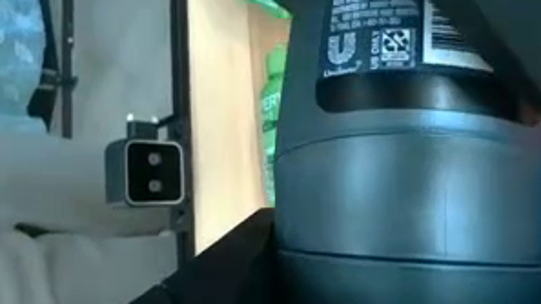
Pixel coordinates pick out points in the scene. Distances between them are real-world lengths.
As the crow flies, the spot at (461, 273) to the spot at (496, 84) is 1.0 inches.
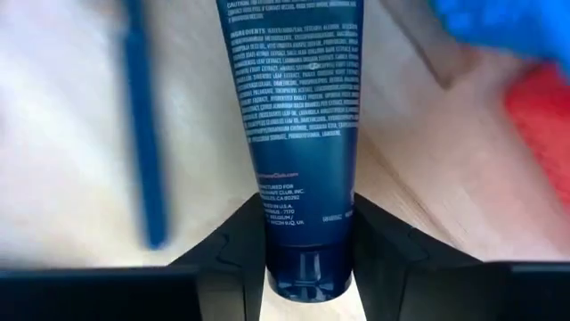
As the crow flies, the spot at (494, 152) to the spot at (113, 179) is 6.0 inches.
